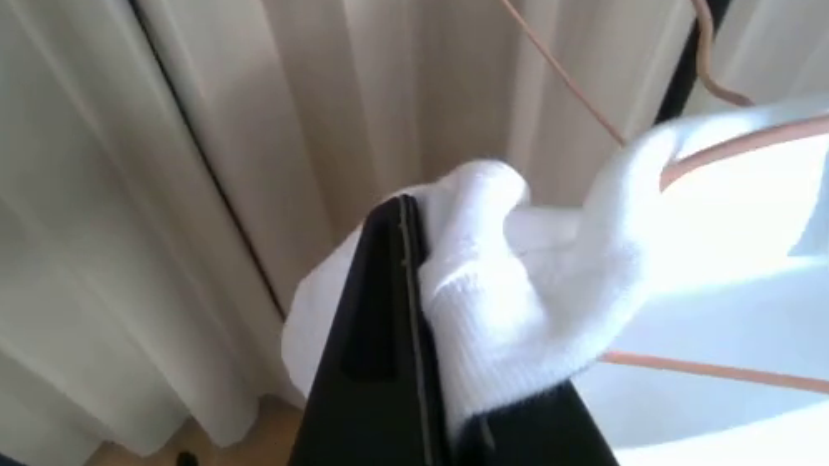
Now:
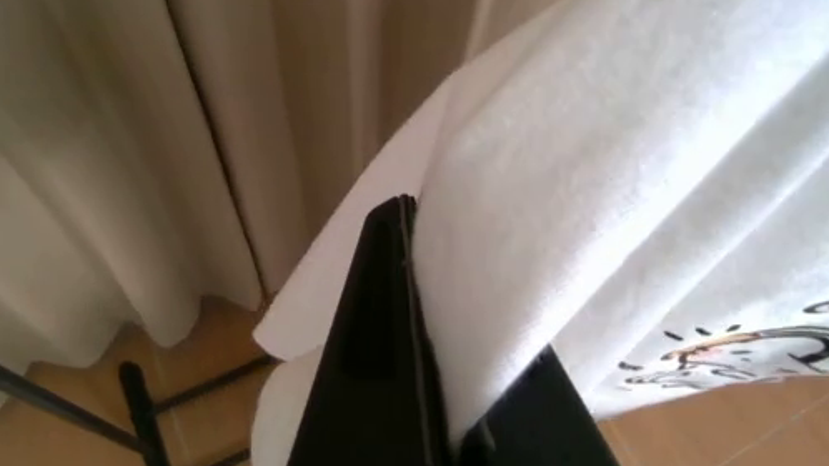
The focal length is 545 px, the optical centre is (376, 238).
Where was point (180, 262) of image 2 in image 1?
[235, 361]
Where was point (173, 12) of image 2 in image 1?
[209, 149]
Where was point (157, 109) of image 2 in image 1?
[200, 229]
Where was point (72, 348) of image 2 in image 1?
[134, 437]
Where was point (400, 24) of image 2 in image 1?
[439, 145]
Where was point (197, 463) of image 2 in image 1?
out of view
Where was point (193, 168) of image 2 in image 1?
[237, 280]
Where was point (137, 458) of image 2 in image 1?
out of view
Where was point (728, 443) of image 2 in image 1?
out of view
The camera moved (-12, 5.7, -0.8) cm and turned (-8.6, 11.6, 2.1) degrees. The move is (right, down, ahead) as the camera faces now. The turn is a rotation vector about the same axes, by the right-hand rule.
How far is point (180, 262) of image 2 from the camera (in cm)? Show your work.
Same point in image 1: (235, 361)
Lens distortion: small
With the camera's turn undone = (235, 361) rotated by (8.6, -11.6, -2.1) degrees = (117, 290)
Disparity in x = 117 - 180 = -63 px
Pixels from centre = 117 - 376 = -259 px
Depth = (focal length * move right - pixels from centre * move ahead) / disparity = (545 * (-12) - (-259) * (-0.8)) / (-63) = (-6540 - 207.2) / (-63) = -6747.2 / (-63) = 107.1 cm
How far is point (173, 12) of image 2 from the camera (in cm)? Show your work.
Same point in image 1: (209, 149)
Lens distortion: small
With the camera's turn undone = (209, 149) rotated by (8.6, -11.6, -2.1) degrees = (63, 59)
Disparity in x = 63 - 173 = -110 px
Pixels from centre = 63 - 376 = -313 px
Depth = (focal length * move right - pixels from centre * move ahead) / disparity = (545 * (-12) - (-313) * (-0.8)) / (-110) = (-6540 - 250.4) / (-110) = -6790.4 / (-110) = 61.7 cm
